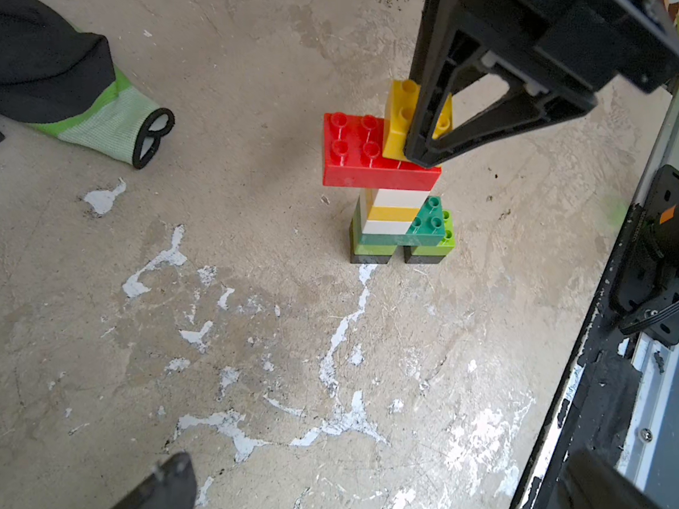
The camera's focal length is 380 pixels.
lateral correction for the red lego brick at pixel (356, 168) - Left.
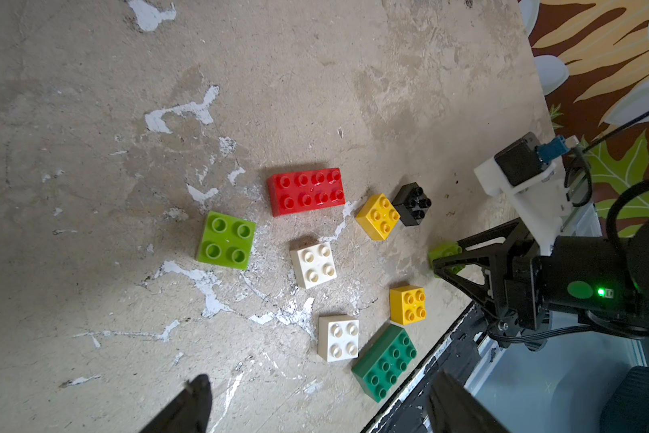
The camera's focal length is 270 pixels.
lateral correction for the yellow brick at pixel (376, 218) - Right.
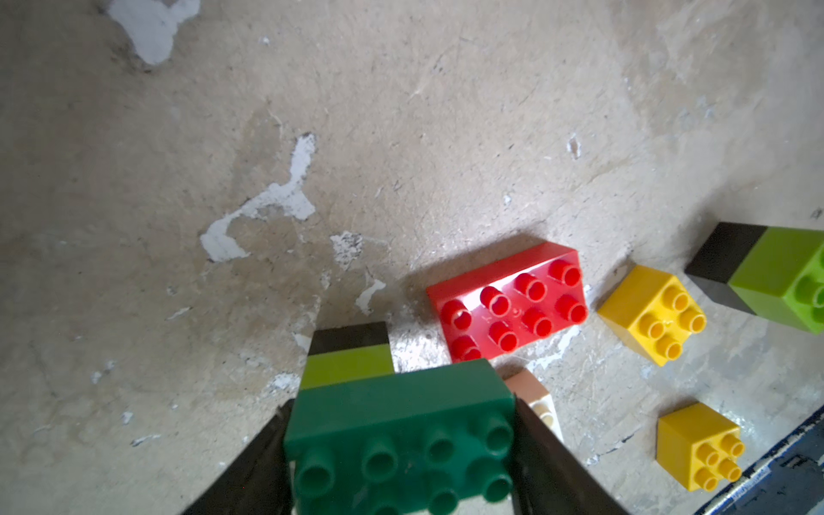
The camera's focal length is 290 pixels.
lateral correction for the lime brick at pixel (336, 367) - Left.
